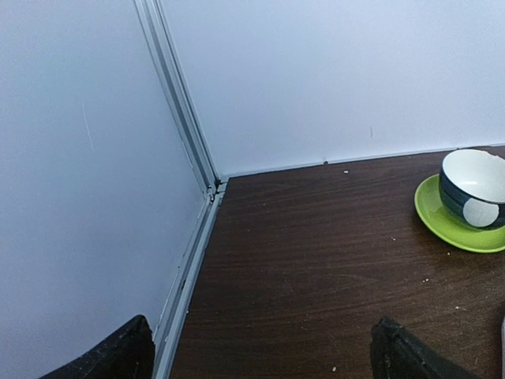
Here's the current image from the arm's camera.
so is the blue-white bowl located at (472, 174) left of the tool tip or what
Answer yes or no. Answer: No
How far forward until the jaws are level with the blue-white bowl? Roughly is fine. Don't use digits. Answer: One hundred ninety-seven millimetres
